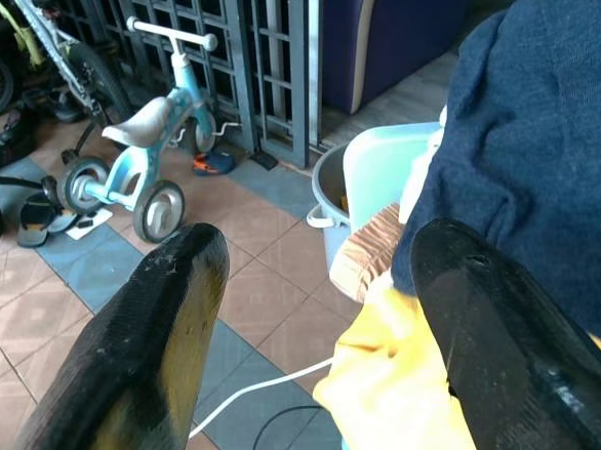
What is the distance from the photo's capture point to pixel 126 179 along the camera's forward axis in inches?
44.18

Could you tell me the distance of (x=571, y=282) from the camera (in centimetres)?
12.7

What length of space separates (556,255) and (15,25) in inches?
70.69

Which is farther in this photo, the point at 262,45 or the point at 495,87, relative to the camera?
the point at 262,45

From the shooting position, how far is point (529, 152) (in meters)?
0.15

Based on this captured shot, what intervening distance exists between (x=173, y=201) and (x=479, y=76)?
0.99 meters

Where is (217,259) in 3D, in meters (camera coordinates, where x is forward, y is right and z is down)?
(0.095, -0.019, 0.008)

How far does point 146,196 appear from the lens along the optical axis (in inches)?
40.67

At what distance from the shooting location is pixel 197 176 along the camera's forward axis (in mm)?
1289

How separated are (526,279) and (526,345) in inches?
0.53

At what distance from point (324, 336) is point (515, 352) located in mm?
873

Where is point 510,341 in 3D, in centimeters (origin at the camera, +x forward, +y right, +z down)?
(6.4, 3.2, 1.8)

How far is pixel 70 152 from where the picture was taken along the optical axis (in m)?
1.26

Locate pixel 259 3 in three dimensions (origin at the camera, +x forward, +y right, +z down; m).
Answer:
(1.084, -0.107, -0.585)

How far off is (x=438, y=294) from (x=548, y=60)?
129 mm

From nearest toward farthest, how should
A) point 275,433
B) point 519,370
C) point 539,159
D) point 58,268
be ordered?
point 519,370 < point 539,159 < point 275,433 < point 58,268

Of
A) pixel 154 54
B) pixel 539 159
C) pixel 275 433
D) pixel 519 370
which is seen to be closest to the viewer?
pixel 519 370

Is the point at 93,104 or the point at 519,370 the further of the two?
the point at 93,104

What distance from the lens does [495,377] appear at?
6.8cm

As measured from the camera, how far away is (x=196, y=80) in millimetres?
1202

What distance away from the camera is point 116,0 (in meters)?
1.38

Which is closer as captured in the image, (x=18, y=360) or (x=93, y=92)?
(x=18, y=360)

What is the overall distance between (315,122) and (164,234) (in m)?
0.55
